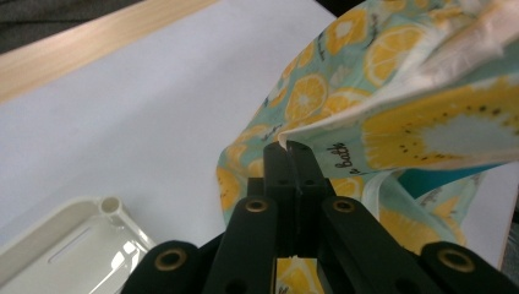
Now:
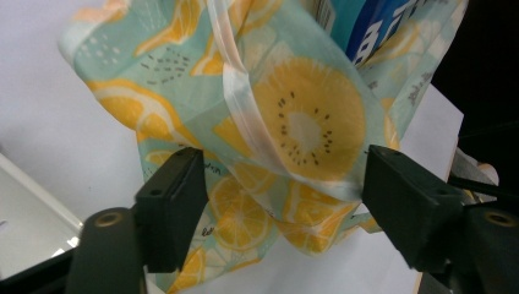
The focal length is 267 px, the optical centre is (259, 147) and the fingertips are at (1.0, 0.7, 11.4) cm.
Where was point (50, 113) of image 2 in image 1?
[159, 185]
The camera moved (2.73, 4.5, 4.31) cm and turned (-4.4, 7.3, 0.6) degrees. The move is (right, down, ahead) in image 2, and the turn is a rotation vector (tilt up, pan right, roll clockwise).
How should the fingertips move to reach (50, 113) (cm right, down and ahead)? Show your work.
In image 1: (159, 185)
Lens distortion: small
Without the rotation = (159, 185) rotated by (4.4, -7.3, -0.6) degrees = (119, 167)
Shift in x = 119 − 50 = 69 px
Pixels from centre = 119 − 259 = -140 px
Depth = (focal length × move right − pixels from centre × move ahead) / shift = (267 × 2.73 − (-140) × 4.31) / 69 = (728.91 − (-603.4)) / 69 = 1332.31 / 69 = 19.3 cm
Right of the camera ≈ -15.3 cm
Down from the camera ≈ -2.5 cm
Offset = (right, down, depth) − fingertips = (-15.3, -2.5, 19.3) − (1.0, 0.7, 11.4) = (-16.3, -3.2, 7.9) cm
Would the fingertips close on that exact spot? no
